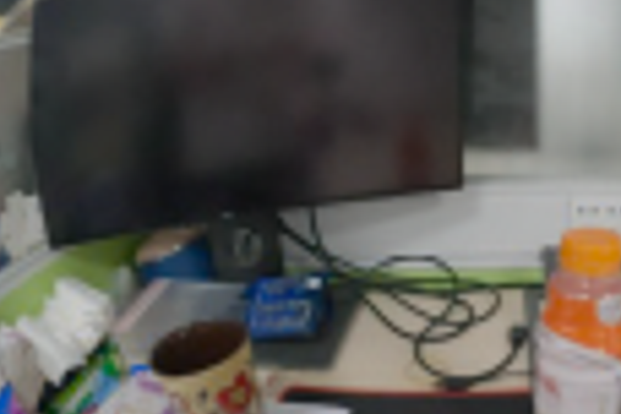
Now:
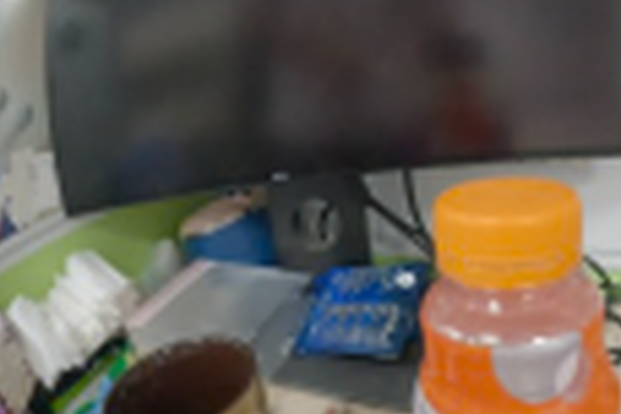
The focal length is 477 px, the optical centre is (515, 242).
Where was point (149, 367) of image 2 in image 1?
[161, 343]
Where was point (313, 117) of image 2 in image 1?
[242, 166]
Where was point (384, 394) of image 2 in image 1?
[308, 362]
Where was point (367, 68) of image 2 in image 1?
[280, 131]
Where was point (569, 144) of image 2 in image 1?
[418, 179]
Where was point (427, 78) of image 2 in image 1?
[321, 138]
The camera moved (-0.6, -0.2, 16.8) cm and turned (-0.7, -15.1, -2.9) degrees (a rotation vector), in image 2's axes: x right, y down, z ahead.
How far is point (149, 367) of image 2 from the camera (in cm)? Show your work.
Same point in image 1: (161, 343)
Lens distortion: too large to triangulate
Estimated depth ~ 18.4 cm
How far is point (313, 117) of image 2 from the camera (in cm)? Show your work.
Same point in image 1: (242, 166)
Lens distortion: too large to triangulate
Estimated depth ~ 32.9 cm
